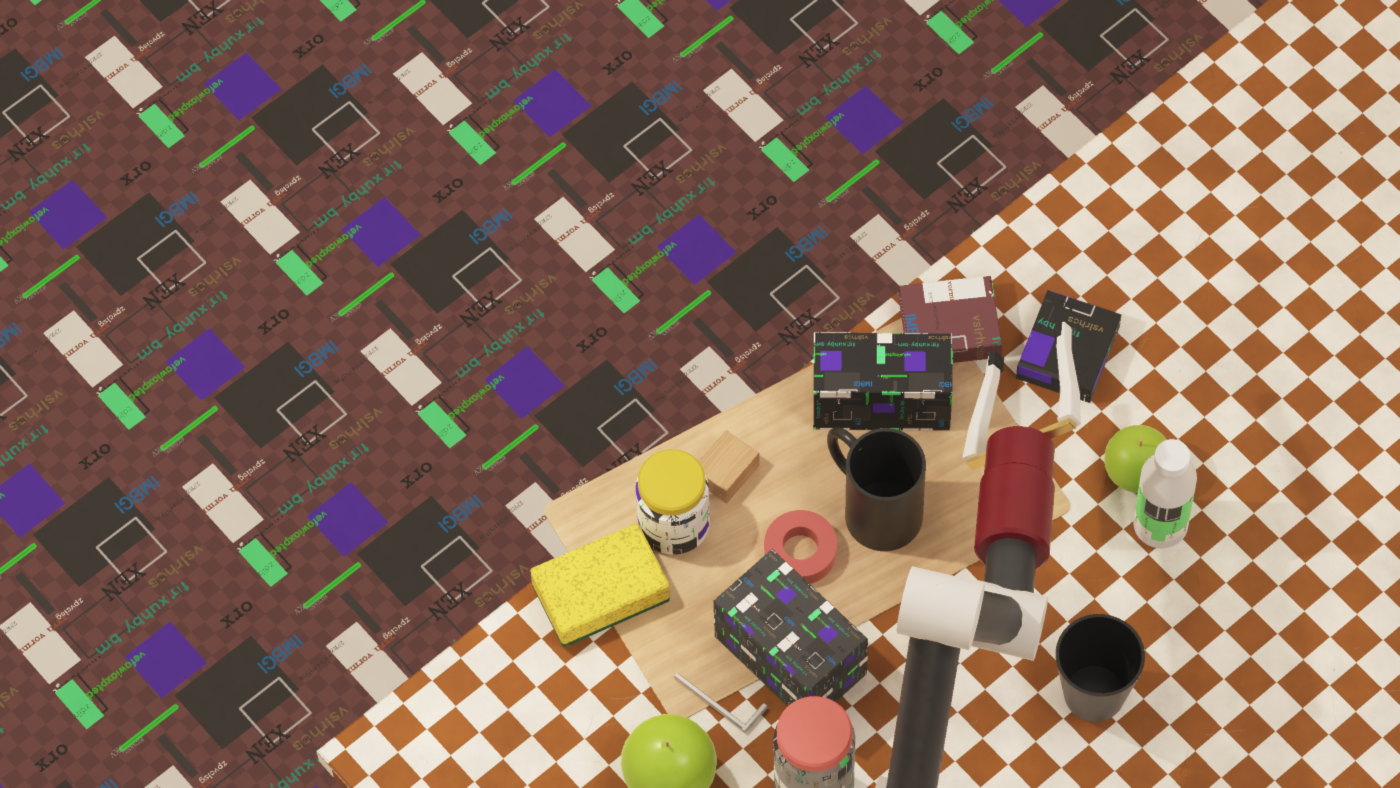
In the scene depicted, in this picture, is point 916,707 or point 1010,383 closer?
point 916,707

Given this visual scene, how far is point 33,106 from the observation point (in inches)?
209.18

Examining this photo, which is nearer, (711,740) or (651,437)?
(711,740)

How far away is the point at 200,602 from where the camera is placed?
5.035 metres

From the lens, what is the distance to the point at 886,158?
526.1cm

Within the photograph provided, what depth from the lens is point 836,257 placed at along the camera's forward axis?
5207 millimetres

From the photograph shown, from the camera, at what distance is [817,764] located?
151.49 inches

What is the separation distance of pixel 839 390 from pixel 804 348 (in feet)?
3.536

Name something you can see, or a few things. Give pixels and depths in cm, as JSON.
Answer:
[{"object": "mug", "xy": [881, 486], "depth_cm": 412.0}, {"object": "box", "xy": [1085, 343], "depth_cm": 415.5}]

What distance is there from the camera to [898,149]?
526.6 cm

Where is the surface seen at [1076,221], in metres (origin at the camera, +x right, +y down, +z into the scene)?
(0.346, -0.159, 4.240)

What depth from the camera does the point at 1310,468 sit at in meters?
4.126

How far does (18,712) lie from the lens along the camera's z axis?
4982mm

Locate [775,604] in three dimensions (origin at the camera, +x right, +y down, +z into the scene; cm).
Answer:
(6.5, 18.2, 398.7)

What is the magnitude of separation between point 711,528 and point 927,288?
0.984ft

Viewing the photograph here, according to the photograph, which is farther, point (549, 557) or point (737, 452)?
point (549, 557)

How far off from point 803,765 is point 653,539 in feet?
1.039

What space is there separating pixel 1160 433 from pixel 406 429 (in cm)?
126.2
